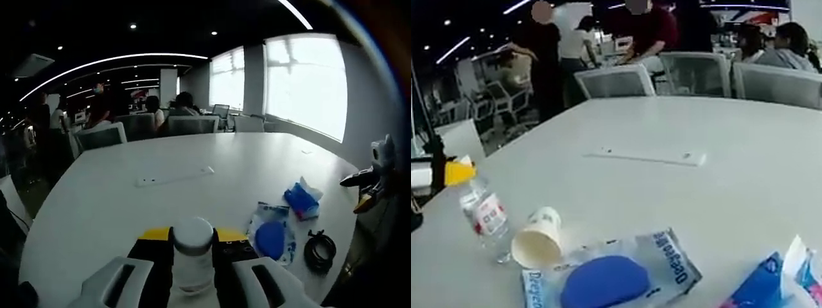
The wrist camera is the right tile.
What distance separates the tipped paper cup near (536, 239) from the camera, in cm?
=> Somewhere near 34.9 centimetres.
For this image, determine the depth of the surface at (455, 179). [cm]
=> Its depth is about 30.0 centimetres.
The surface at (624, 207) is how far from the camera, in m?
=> Approximately 0.463 metres.
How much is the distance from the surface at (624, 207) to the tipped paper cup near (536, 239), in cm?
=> About 17.6 centimetres apart.
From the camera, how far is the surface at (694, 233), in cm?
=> Maybe 37.0 centimetres.
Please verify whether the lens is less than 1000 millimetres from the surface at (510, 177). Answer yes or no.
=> Yes
